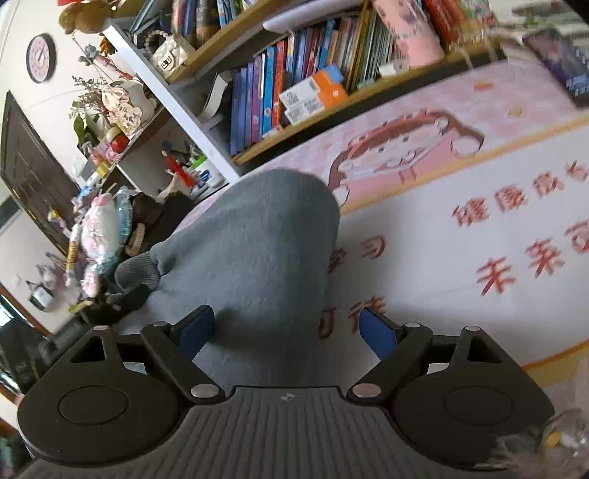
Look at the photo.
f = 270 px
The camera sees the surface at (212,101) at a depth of 23.6 inches.
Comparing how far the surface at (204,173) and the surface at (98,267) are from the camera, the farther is the surface at (204,173).
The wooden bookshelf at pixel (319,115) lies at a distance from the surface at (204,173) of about 15.5 inches.
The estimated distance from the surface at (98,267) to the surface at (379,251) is 28.5 inches.
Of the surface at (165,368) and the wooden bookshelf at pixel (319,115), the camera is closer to the surface at (165,368).
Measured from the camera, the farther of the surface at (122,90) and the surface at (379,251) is the surface at (122,90).
